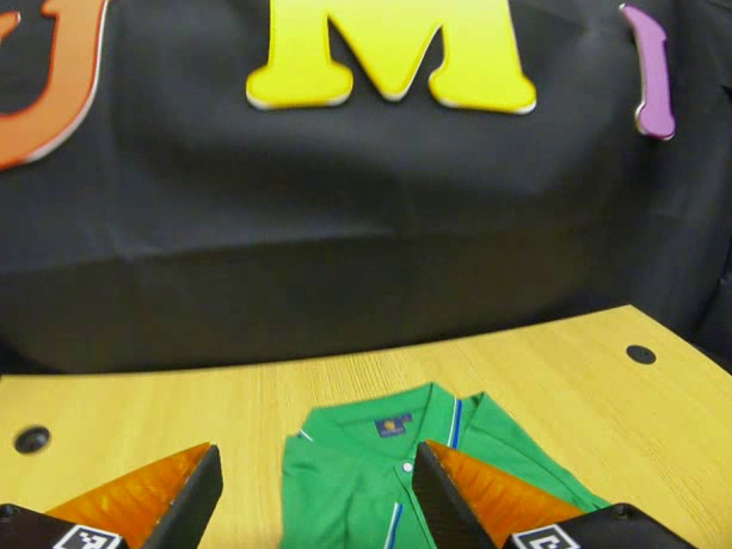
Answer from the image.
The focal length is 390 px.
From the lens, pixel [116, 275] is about 36.8 cm away.
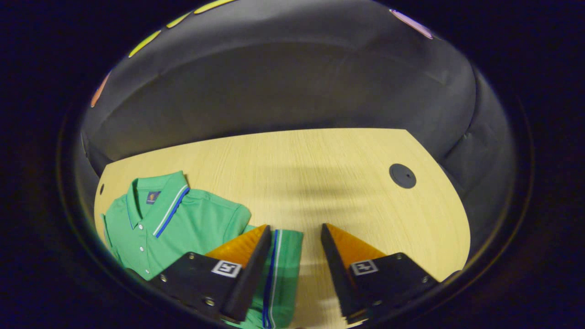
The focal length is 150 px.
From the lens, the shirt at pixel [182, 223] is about 14.2 cm away.
